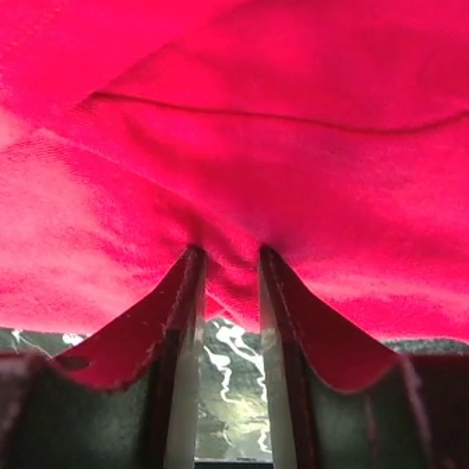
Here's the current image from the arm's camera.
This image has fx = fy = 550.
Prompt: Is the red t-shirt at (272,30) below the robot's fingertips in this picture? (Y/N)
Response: N.

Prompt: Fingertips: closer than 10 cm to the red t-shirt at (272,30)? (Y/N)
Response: Y.

